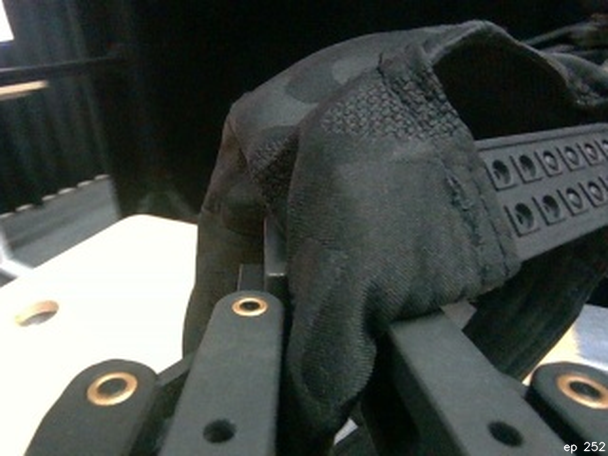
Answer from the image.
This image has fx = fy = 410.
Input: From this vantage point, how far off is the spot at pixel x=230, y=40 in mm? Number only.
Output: 1276
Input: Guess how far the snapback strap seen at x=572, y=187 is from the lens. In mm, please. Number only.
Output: 99
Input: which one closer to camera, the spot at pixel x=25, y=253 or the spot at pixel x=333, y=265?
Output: spot at pixel x=333, y=265
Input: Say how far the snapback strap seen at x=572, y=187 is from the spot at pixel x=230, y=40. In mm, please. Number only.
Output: 1344
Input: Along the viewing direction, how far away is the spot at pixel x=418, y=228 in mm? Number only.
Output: 73
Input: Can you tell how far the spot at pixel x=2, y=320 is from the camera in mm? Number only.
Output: 419
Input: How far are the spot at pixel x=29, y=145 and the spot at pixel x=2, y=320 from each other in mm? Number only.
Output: 2062
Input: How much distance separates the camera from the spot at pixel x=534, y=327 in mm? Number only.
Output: 146
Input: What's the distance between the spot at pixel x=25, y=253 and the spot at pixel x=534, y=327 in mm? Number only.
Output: 2053
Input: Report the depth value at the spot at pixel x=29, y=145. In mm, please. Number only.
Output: 2057
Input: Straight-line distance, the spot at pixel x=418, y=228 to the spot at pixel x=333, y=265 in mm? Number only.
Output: 16
